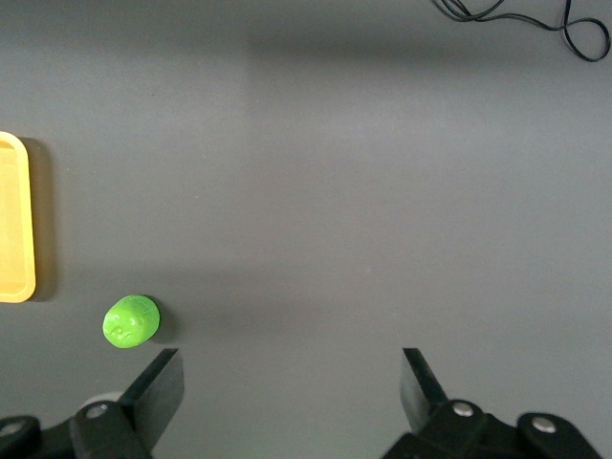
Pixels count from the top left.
> Distance from point [133, 324] to point [344, 358]? Measure in centimeters.
About 33.4 cm.
> What's the distance to point [410, 117] from the camera position? Measure in centimeters.
54.7 cm.
> Point [289, 248] is how far from the camera? Measure in centimeters.
Depth: 58.3 cm.
> Next, the distance between point [410, 117] and point [356, 109]. Measure in centimeters.
8.2 cm or so.
> Tell me if point [344, 358] is beyond 30 cm from the camera. Answer yes or no.
Yes.
